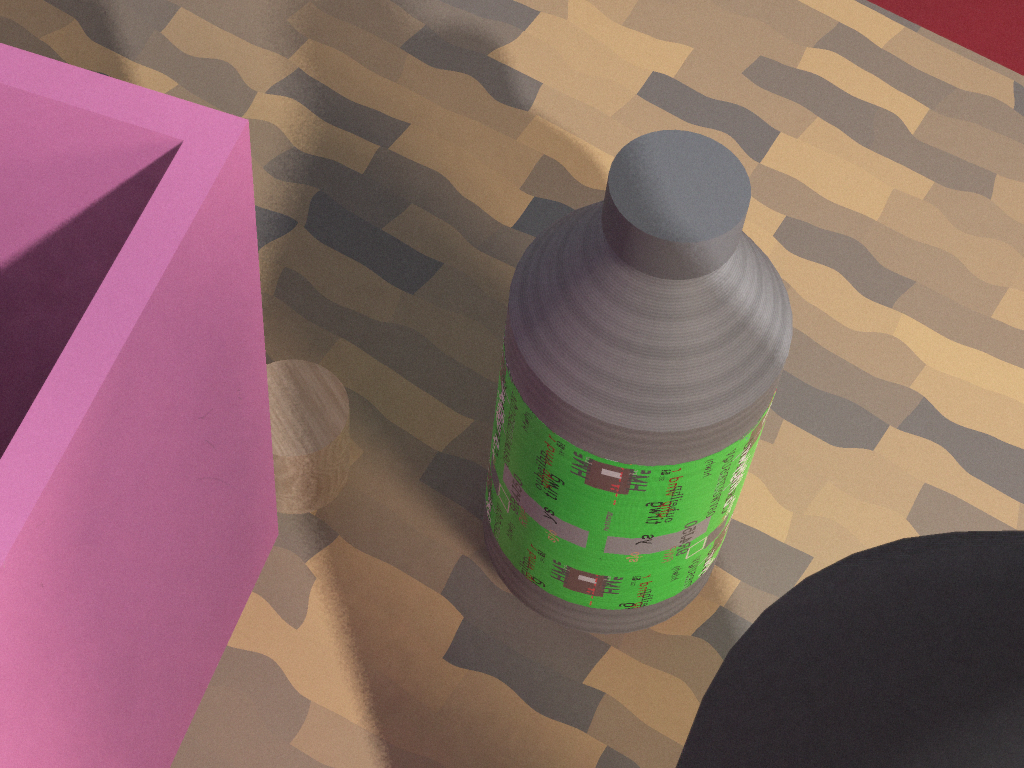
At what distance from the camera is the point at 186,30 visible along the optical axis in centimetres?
60.4

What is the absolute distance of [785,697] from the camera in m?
0.22

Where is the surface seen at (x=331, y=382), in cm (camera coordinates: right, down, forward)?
(-4.8, 0.0, 49.8)

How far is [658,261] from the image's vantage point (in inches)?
15.34

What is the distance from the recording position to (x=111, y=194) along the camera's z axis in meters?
0.38

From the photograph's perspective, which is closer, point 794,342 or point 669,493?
point 669,493

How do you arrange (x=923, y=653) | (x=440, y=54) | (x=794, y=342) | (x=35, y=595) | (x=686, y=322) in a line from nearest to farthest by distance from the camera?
1. (x=923, y=653)
2. (x=35, y=595)
3. (x=686, y=322)
4. (x=794, y=342)
5. (x=440, y=54)

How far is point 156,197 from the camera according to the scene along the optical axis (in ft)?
1.16

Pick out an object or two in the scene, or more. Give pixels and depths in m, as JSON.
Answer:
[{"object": "bottle", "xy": [633, 390], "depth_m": 0.408}]

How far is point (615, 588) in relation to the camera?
1.560ft

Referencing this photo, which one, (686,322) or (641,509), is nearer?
(686,322)

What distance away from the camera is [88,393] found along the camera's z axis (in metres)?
0.33

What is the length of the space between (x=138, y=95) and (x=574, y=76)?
259mm

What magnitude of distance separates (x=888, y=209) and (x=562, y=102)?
108 mm

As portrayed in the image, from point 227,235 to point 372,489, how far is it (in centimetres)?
15.4

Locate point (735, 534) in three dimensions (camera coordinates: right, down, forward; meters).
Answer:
(0.062, 0.041, 0.518)

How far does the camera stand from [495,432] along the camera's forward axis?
0.47 m

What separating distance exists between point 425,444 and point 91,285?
0.444 feet
